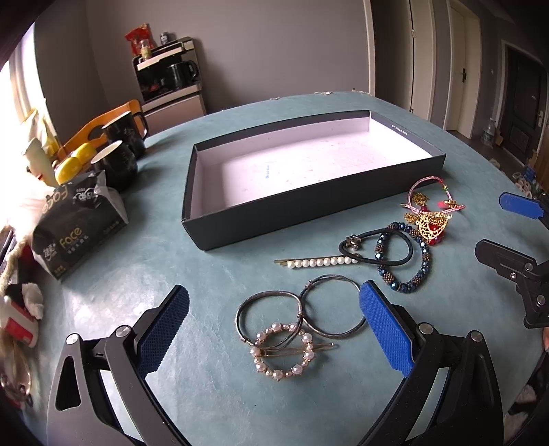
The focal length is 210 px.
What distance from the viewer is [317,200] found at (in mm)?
178

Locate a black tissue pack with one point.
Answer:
(76, 226)

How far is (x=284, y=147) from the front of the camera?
30.0cm

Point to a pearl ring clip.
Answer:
[285,353]

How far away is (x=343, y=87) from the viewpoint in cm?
133.2

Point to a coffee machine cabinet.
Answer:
(172,89)

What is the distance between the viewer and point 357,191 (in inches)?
7.20

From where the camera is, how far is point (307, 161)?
0.871 ft

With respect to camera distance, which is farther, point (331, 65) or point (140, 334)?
point (331, 65)

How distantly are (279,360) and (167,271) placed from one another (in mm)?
127

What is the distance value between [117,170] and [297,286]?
0.336 metres

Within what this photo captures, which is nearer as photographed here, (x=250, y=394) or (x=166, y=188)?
(x=250, y=394)

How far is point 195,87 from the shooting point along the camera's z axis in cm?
85.4

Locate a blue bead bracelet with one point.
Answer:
[410,262]

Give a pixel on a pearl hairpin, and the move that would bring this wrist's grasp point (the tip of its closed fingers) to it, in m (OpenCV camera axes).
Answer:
(319,262), offset (0.035, -0.007, 0.029)

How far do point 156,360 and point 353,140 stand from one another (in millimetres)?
347

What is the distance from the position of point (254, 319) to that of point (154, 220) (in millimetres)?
180

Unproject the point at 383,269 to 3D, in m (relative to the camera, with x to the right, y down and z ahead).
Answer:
(0.083, 0.032, 0.144)

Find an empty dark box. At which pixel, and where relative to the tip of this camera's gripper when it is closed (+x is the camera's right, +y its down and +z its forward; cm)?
[220,223], offset (-4.4, -3.8, 3.7)

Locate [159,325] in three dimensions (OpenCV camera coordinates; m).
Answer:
(-0.049, 0.042, 0.074)

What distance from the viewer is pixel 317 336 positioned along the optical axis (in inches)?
4.87

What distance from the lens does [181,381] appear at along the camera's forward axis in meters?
0.107

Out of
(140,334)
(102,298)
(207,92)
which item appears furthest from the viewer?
(207,92)
